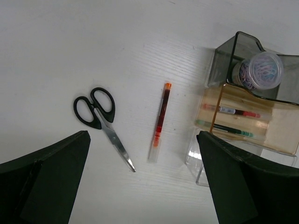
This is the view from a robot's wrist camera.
Q: Current distance from fingertips to the bins at (282, 121)? A rough figure will do.
A: 12 inches
